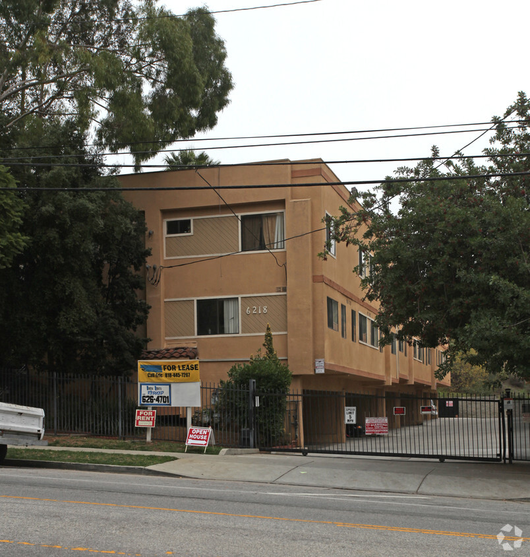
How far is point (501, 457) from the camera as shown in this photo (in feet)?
61.8

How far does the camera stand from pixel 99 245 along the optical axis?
80.6 ft

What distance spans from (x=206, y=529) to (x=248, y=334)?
16808 millimetres

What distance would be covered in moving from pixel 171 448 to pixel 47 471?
506 cm

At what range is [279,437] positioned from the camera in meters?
21.3

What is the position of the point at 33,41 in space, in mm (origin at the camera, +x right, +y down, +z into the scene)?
(-7786, -7964, 23703)

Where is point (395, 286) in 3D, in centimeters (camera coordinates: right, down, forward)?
(304, 18, 1644)

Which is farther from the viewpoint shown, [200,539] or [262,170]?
[262,170]

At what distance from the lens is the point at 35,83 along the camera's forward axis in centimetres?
2530

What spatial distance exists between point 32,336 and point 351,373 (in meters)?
12.1

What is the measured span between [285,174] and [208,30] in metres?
10.7

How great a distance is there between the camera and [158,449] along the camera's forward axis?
19281 millimetres

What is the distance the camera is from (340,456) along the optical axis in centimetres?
2000

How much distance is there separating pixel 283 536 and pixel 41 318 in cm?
1670

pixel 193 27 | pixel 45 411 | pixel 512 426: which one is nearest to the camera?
pixel 512 426

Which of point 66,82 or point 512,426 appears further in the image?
point 66,82

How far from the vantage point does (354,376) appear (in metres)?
28.9

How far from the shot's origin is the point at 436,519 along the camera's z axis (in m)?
9.56

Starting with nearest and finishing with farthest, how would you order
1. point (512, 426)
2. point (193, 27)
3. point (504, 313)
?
point (504, 313) → point (512, 426) → point (193, 27)

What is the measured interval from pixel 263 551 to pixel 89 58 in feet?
65.6

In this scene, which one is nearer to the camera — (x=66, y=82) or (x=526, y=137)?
(x=526, y=137)

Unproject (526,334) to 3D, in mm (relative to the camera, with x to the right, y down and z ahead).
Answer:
(5193, 1120, 13977)

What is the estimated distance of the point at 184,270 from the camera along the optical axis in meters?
26.1
